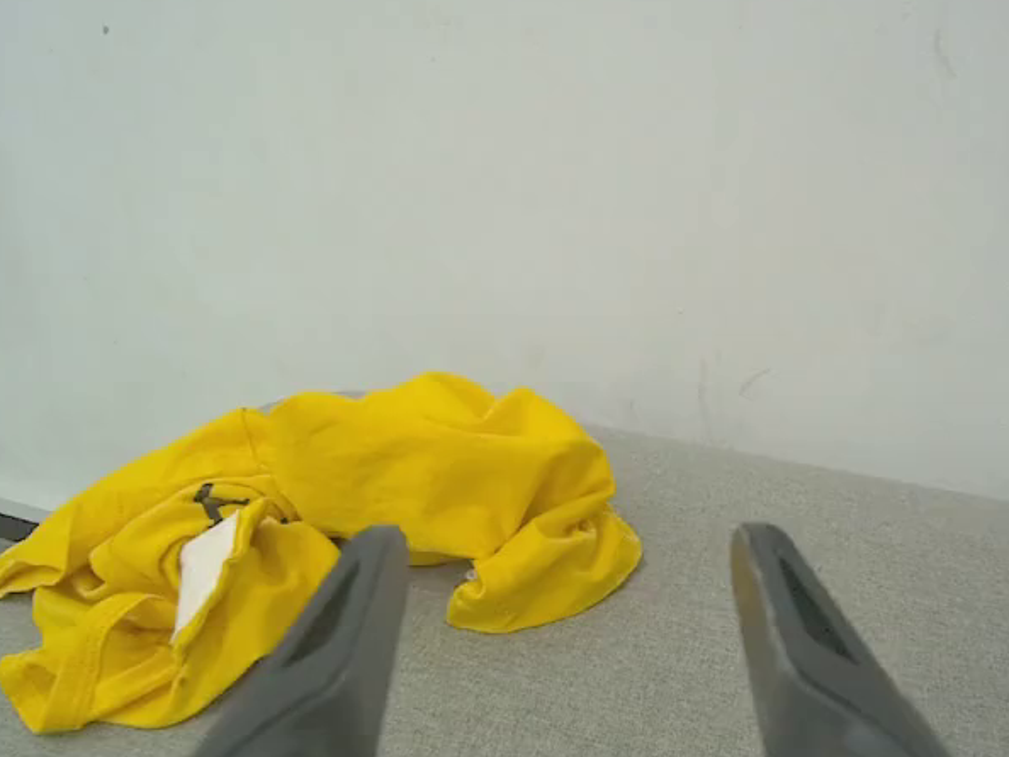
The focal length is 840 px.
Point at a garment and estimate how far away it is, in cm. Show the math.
Pixel: (440, 460)
Edges: (32, 614), (606, 458)
Size in pixels = sqrt((606 - 32)^2 + (614 - 458)^2) = 595 px
Physical size ≈ 23.4 cm
Depth = focal length * physical size / size in pixels = 840 * 23.4 / 595 = 33.0 cm
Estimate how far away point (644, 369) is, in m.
0.638
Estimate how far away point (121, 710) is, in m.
0.287
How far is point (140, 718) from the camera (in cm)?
28.4
